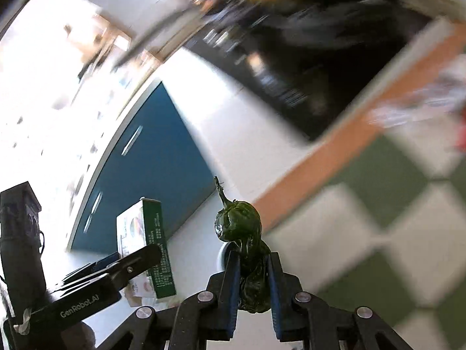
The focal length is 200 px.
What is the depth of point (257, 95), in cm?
23.4
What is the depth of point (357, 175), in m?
0.149
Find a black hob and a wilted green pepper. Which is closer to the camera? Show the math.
Black hob: pixel (304, 65), depth ~ 20.7 cm
Wilted green pepper: pixel (243, 239), depth ~ 11.5 cm
Compare the depths: 11.5 < 20.7
Closer: wilted green pepper
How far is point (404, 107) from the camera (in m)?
0.135
